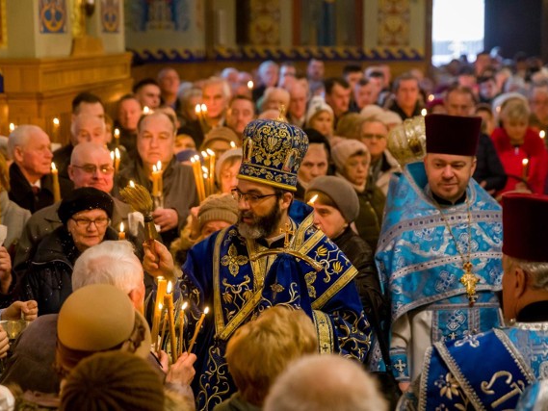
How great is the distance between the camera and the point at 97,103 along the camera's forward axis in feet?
31.5

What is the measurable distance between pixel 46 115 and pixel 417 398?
833 cm

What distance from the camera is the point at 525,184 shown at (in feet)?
28.4

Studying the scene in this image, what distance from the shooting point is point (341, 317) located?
438 centimetres

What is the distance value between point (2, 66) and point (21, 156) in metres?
3.76

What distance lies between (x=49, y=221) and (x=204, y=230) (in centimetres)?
80

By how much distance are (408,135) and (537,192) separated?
404 cm

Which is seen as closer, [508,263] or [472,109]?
[508,263]

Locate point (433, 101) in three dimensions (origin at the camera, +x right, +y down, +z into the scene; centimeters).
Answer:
(182, -118, 1307)

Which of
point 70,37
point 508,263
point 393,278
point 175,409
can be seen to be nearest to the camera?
point 175,409

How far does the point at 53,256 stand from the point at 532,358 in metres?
2.58

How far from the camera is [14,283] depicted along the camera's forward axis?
223 inches

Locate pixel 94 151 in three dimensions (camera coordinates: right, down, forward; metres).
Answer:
(-1.03, -0.31, 6.60)

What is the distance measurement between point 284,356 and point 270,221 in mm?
1140

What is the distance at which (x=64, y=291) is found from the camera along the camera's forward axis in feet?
16.9

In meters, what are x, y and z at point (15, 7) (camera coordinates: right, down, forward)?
(-2.46, -1.89, 10.89)

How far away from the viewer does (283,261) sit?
4.40m

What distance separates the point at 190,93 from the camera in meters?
12.7

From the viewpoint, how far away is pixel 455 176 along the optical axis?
203 inches

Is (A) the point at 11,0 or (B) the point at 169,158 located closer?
(B) the point at 169,158

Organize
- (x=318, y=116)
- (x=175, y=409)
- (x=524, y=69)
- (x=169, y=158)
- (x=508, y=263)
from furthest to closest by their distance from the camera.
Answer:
(x=524, y=69) → (x=318, y=116) → (x=169, y=158) → (x=508, y=263) → (x=175, y=409)

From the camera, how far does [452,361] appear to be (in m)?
3.32

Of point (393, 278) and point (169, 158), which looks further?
point (169, 158)
